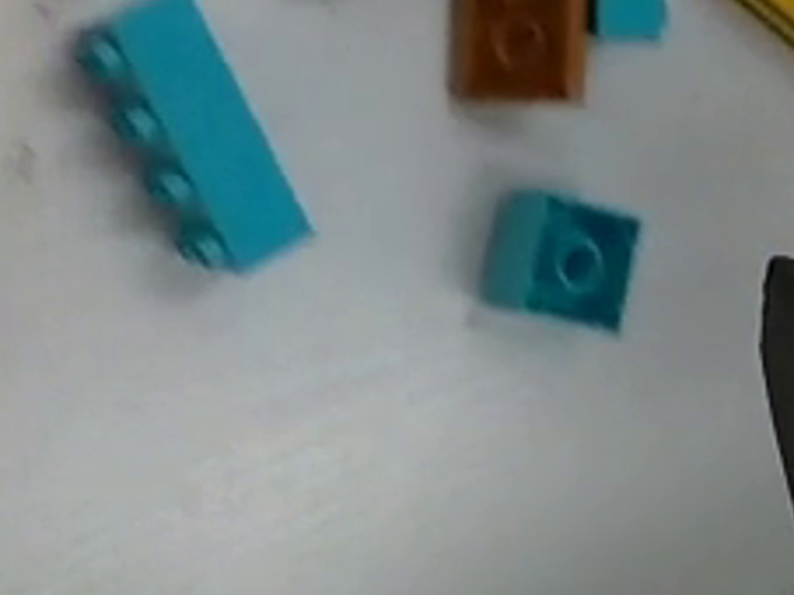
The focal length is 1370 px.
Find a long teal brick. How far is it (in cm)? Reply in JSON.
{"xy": [190, 124], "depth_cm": 29.3}
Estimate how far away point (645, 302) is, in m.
0.38
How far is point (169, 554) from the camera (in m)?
0.32
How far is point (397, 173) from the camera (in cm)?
34.7
